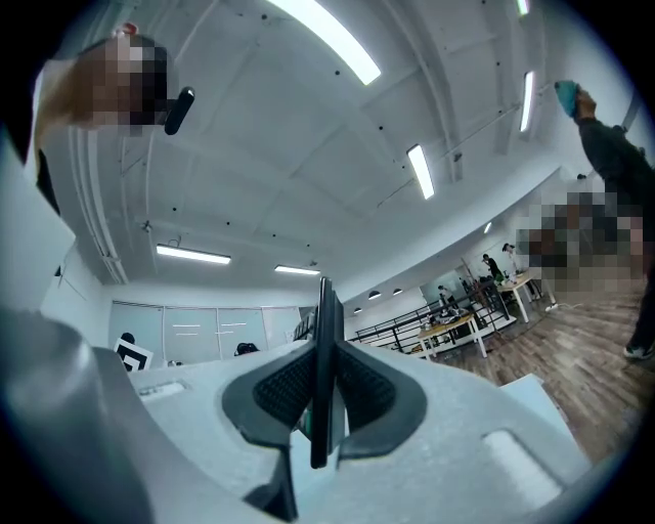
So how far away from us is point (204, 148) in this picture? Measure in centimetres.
The camera is 144.4 centimetres from point (204, 148).
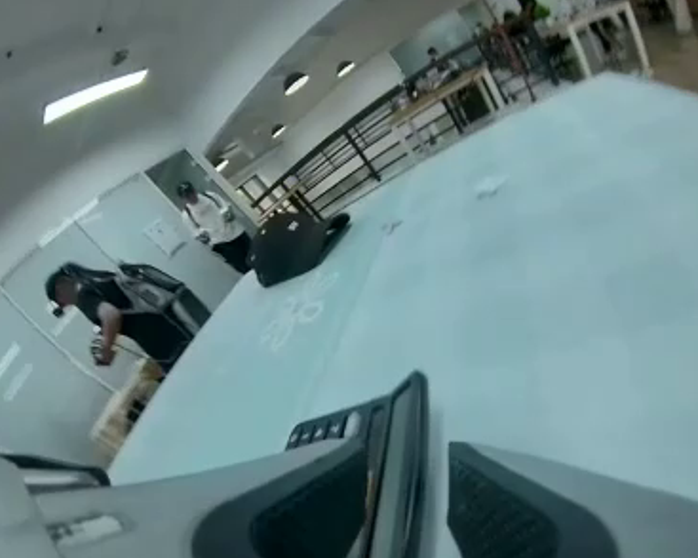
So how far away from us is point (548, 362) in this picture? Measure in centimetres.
The camera is 12.7 centimetres from point (548, 362).
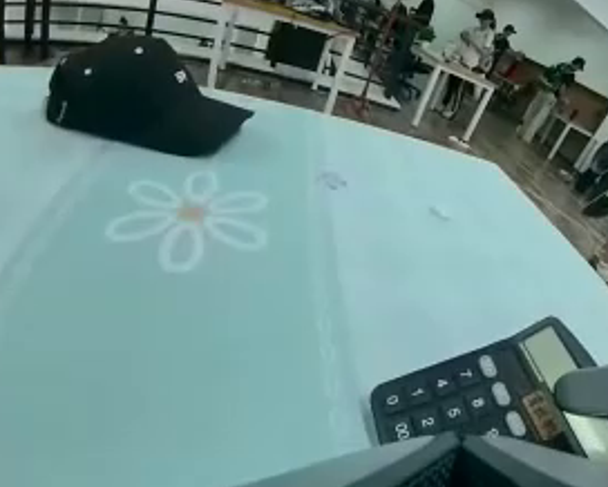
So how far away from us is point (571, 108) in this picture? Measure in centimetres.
The camera is 399.7 centimetres from point (571, 108).
